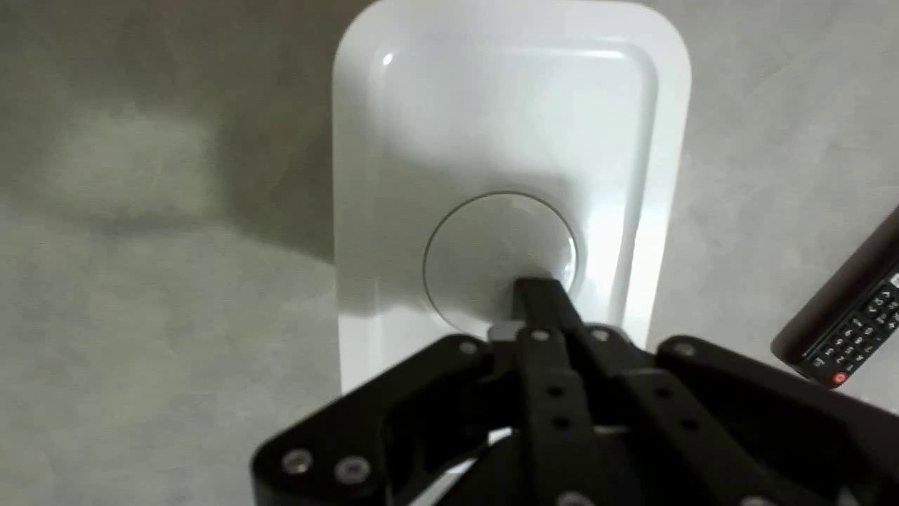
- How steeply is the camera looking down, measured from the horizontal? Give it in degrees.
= 69
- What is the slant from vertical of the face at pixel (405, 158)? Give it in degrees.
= 89
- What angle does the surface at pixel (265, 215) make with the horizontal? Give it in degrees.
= 0
